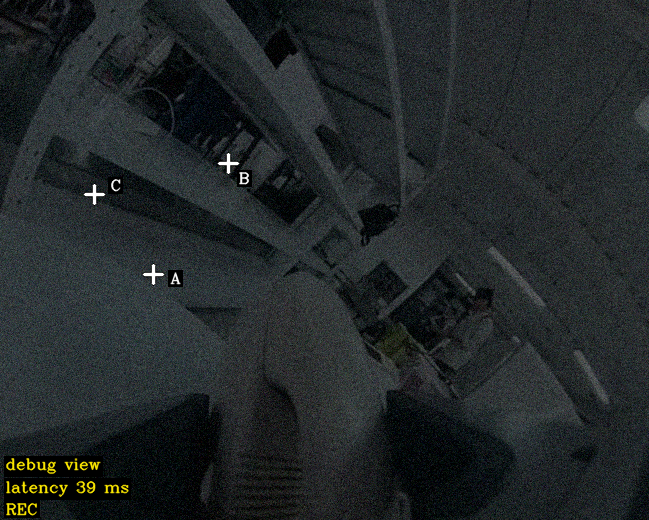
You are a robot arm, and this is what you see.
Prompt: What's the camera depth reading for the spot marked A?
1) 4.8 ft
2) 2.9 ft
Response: 2

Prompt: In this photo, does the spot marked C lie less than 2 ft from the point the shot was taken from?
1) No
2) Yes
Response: 1

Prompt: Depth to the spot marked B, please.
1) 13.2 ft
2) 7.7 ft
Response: 1

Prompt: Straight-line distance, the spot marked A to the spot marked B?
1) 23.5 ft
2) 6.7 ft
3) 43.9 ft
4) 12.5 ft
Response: 4

